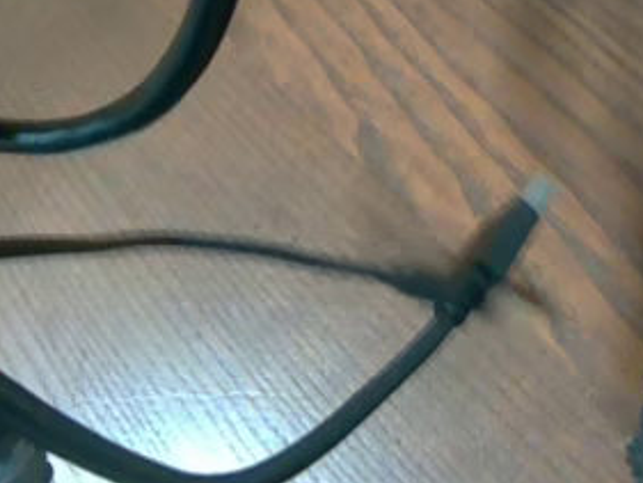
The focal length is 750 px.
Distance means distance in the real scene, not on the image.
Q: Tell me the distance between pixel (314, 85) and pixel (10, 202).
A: approx. 13.1 centimeters
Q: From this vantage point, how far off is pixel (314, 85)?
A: approx. 27.7 centimeters
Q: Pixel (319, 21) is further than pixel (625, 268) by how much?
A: approx. 5.0 centimeters
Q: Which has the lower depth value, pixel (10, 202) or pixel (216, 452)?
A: pixel (216, 452)
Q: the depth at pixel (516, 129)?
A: approx. 25.4 centimeters
